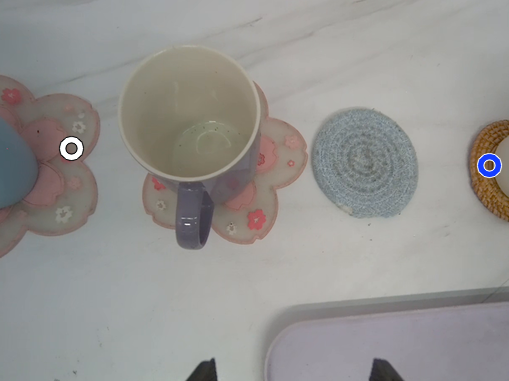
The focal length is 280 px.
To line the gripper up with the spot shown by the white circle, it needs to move 8 in left.
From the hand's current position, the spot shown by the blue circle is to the right.
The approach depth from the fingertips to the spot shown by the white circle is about 7 in.
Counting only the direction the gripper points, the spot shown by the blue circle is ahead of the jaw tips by 9 in.
